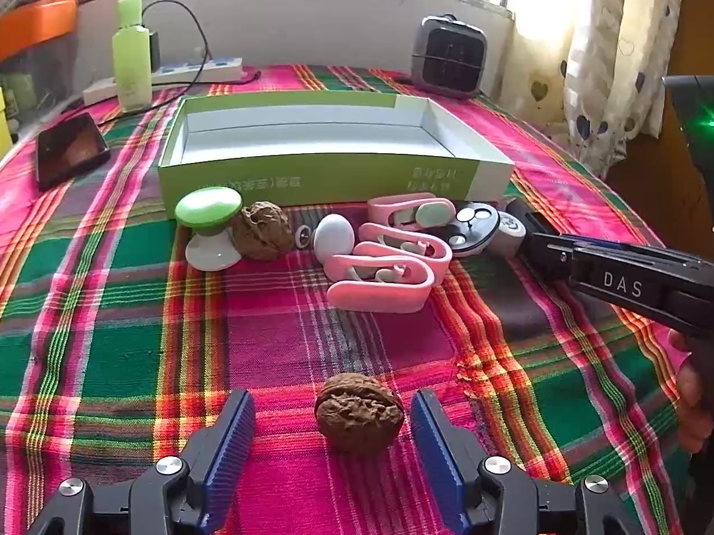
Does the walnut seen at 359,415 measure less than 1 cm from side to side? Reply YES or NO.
NO
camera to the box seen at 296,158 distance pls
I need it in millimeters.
Around 180 mm
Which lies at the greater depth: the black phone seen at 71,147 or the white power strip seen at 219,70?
The white power strip
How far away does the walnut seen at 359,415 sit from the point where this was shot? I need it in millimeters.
Around 102 mm
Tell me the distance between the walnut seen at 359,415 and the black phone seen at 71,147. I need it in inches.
Around 14 in
